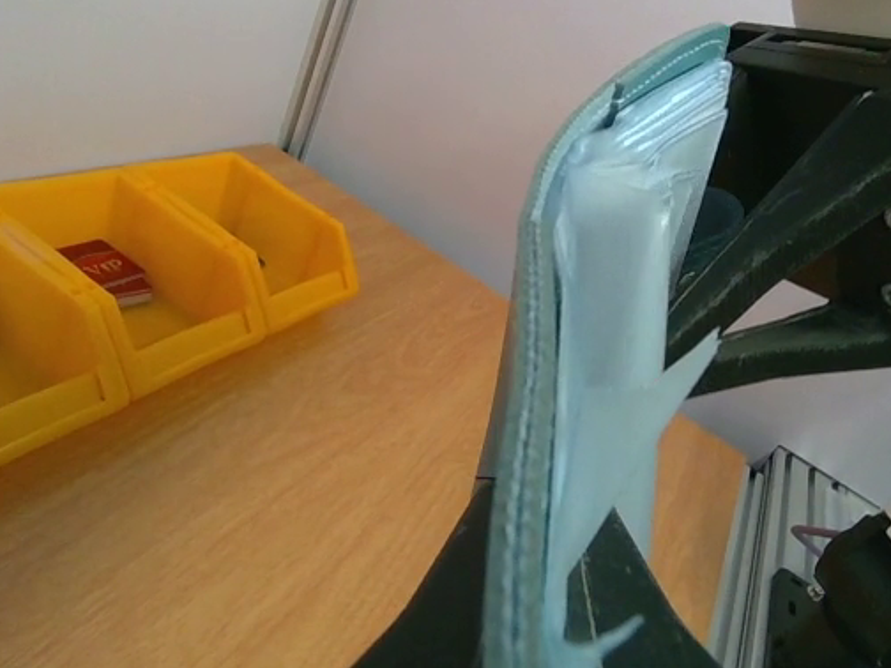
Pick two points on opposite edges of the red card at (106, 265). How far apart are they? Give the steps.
True size ≈ 7.1 cm
Edge pixels: (82, 244), (147, 301)
Size in the image = √((147 − 82)² + (301 − 244)²) = 86 px
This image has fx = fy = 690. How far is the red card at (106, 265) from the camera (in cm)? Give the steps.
Distance = focal length × true size ÷ size in the image = 690 × 7.1 ÷ 86 = 57.0 cm
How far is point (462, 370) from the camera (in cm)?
66.9
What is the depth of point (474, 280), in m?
0.83
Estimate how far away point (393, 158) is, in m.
0.88
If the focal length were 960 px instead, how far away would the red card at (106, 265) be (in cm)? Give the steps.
Distance = focal length × true size ÷ size in the image = 960 × 7.1 ÷ 86 = 79.3 cm
